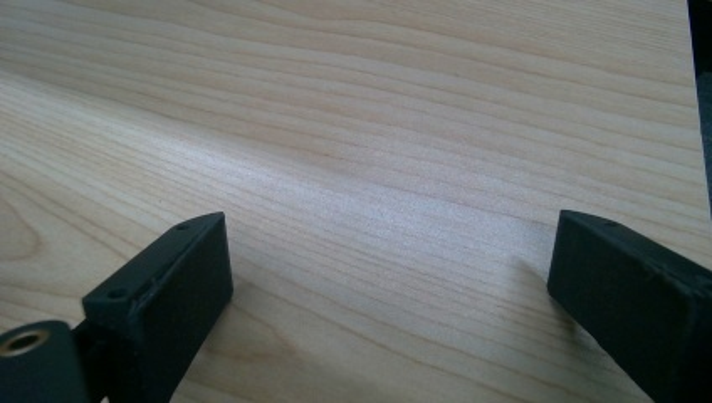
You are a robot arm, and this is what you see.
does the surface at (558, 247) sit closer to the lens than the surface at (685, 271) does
no
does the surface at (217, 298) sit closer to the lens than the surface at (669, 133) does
yes
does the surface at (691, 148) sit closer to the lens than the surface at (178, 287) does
no
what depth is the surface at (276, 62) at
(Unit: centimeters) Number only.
17.3
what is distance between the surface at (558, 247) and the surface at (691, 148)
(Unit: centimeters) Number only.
10.6
